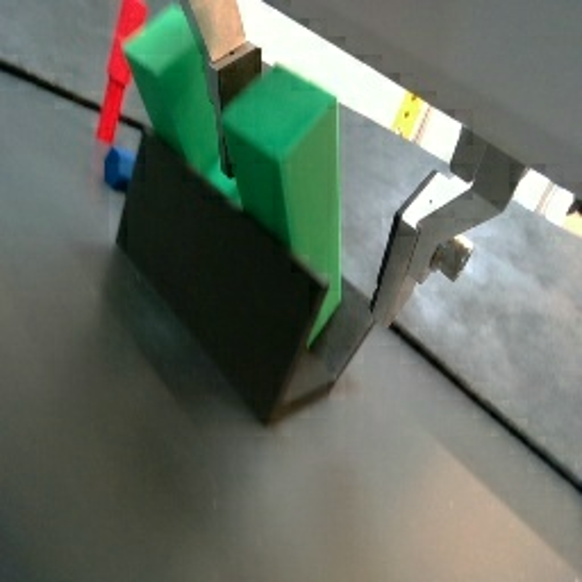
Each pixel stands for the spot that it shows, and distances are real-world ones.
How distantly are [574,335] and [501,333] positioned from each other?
0.062 meters

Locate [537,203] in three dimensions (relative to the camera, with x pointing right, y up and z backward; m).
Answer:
(0.310, 0.083, -0.431)

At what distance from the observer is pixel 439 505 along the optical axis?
157 mm

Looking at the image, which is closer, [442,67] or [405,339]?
[442,67]

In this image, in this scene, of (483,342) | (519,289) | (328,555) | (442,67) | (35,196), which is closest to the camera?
(442,67)

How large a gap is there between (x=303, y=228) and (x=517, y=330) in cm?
28.4

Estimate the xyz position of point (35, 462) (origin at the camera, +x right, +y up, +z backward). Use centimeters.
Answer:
(-6.0, -3.1, -8.5)

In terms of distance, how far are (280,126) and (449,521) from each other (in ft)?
0.461

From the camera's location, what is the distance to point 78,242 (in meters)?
0.174

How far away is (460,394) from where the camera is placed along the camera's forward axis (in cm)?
30.0

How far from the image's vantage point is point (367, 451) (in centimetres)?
16.2

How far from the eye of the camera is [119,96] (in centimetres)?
32.9

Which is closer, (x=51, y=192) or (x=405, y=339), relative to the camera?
(x=51, y=192)

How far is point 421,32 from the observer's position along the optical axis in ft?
0.220

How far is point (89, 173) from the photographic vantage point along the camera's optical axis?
25.2cm

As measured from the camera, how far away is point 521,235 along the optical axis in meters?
0.373

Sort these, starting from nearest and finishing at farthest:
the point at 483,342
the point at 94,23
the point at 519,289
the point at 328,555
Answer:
the point at 328,555, the point at 483,342, the point at 519,289, the point at 94,23

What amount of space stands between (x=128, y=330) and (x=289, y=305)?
6.5cm

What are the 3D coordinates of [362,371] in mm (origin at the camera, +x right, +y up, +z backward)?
(51, -38, -232)

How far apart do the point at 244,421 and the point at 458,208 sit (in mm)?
91

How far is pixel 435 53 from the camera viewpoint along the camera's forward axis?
0.219ft

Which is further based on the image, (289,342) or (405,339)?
(405,339)

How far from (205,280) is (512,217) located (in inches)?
14.50
